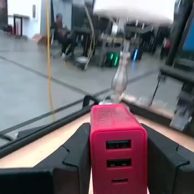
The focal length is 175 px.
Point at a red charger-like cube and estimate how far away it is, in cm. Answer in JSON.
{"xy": [117, 148], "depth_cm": 8.3}
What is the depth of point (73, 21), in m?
4.489
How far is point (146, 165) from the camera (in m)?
0.086
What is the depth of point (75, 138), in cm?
8.3
